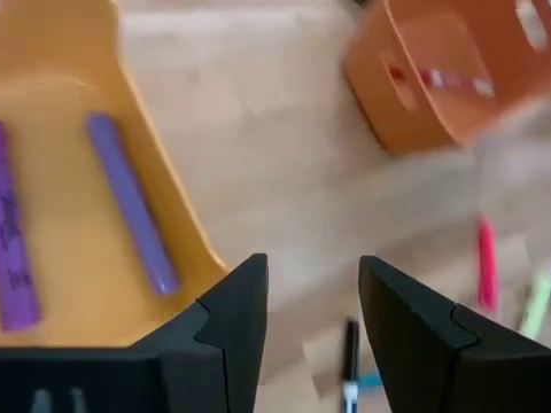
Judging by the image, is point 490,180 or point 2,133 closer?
point 2,133

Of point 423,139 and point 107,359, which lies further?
point 423,139

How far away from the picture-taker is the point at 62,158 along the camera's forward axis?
0.240m

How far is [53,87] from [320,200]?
0.206 meters

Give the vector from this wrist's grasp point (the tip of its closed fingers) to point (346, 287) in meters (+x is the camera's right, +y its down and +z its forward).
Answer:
(0.045, 0.046, 0.195)

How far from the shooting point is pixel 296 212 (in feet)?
0.978

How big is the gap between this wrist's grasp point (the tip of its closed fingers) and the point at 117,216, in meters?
0.180

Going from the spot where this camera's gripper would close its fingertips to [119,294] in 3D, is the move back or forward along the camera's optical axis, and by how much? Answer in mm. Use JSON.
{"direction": "forward", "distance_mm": 128}

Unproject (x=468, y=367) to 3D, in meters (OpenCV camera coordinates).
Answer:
(0.030, 0.025, 0.055)

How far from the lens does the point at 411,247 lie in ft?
1.101

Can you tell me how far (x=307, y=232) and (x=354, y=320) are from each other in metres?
0.081

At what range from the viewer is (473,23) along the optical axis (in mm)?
397

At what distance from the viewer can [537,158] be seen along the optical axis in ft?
1.407

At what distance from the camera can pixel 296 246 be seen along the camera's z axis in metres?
0.293

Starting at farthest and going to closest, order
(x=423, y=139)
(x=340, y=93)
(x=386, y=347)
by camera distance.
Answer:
(x=340, y=93) → (x=423, y=139) → (x=386, y=347)

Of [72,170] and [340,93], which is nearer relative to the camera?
[72,170]

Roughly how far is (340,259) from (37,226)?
0.708 ft

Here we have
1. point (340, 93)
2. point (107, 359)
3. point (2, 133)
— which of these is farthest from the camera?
point (340, 93)

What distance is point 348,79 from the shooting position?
0.339 meters

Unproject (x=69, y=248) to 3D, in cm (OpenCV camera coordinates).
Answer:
(-12.8, 2.6, 23.3)

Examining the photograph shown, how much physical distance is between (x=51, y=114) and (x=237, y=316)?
0.769 ft

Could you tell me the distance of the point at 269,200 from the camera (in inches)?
11.47

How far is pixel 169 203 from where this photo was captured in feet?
0.758

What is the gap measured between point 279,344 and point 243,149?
0.493 feet

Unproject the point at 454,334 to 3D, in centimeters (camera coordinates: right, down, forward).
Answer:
(3.0, 2.2, 6.2)

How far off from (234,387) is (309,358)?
0.781ft

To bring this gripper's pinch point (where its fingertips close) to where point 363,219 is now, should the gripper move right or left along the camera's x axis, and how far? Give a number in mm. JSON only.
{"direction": "right", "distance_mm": 63}
